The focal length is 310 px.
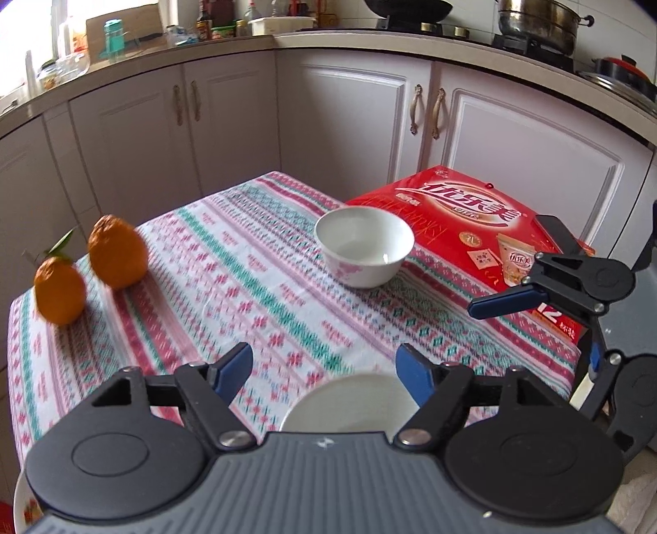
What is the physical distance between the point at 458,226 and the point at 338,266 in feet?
0.87

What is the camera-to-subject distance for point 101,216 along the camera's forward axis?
78.3 centimetres

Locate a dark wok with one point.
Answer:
(406,10)

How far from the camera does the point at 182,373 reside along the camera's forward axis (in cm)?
9.6

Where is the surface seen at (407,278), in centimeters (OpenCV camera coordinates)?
(9.8, 0.3, 35.9)

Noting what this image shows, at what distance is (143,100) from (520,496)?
1.05 meters

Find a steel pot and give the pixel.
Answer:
(538, 22)

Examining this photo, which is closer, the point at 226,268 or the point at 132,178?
the point at 226,268

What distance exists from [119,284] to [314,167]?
0.94 meters

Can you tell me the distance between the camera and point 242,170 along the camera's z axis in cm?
112.5

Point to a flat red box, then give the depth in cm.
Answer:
(464,222), 47.8 cm

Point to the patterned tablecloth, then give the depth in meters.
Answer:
(255,287), 0.341 meters

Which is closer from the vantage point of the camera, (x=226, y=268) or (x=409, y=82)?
(x=226, y=268)

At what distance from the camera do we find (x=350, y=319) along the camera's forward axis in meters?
0.31

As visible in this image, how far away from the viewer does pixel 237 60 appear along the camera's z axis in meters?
0.84

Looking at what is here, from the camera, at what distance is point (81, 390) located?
0.22 meters

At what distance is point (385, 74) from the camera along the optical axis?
0.70 m

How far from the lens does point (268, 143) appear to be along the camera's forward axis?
3.743 ft

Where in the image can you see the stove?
(529,44)

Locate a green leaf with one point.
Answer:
[61, 245]

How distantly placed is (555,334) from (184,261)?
476 millimetres

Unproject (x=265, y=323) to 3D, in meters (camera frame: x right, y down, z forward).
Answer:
(-0.061, 0.048, 0.306)

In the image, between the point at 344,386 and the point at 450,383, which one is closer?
the point at 450,383
